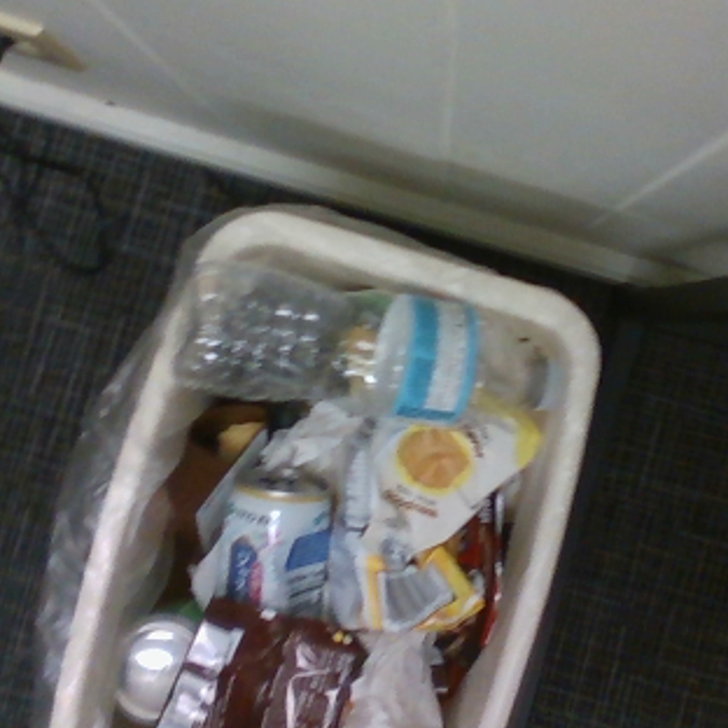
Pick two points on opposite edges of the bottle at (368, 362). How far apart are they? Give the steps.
True span ≈ 6.4 cm
Edges: (362, 410), (378, 292)
Span in pixels = sqrt((378 - 362)^2 + (410 - 292)^2) = 119 px
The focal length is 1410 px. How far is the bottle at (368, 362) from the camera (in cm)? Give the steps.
Depth = focal length * true span / span in pixels = 1410 * 6.4 / 119 = 75.8 cm
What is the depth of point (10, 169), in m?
1.078
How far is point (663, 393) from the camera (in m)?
1.098
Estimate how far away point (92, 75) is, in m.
0.847
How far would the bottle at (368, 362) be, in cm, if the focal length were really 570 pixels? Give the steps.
Depth = focal length * true span / span in pixels = 570 * 6.4 / 119 = 30.7 cm
